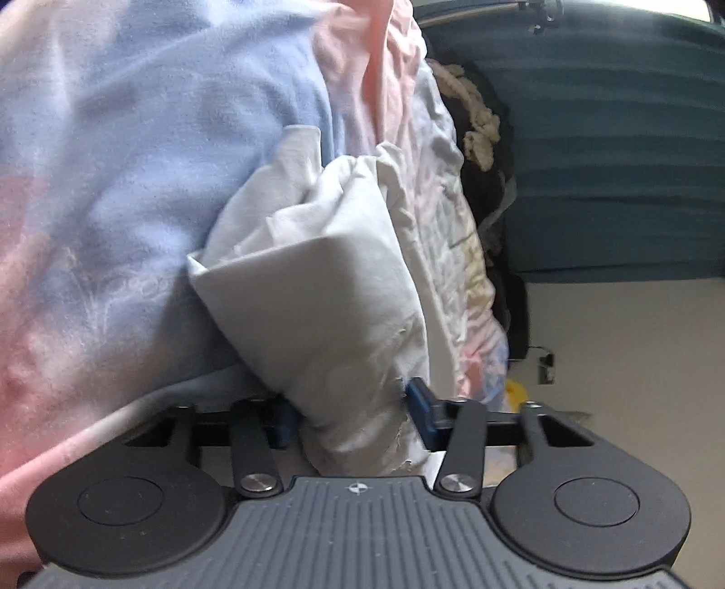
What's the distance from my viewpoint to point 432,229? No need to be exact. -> 0.45 m
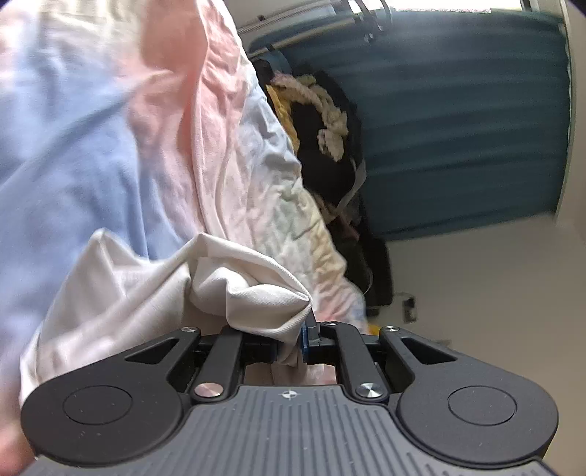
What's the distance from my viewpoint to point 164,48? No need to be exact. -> 0.23 m
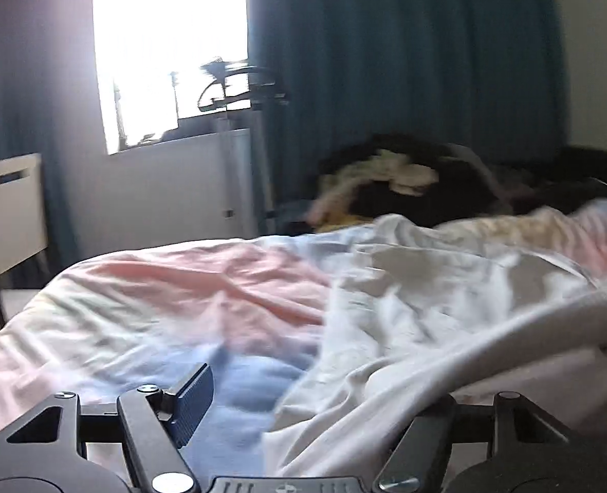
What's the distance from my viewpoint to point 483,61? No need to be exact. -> 1.57 m
